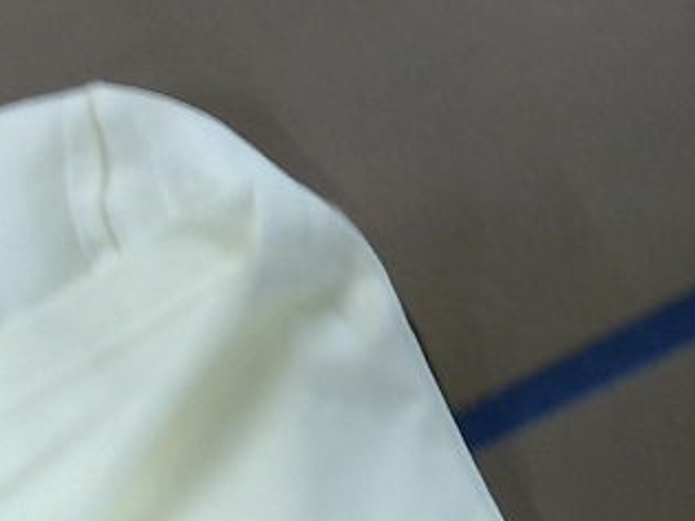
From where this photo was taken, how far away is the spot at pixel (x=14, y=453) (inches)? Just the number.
9.8
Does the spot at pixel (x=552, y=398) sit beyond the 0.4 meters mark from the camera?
no
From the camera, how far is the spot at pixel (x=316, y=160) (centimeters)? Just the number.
23.9
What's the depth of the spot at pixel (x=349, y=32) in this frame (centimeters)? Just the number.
23.7
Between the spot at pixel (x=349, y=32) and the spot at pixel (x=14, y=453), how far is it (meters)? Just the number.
0.127
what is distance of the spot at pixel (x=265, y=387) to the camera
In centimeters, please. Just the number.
23.4
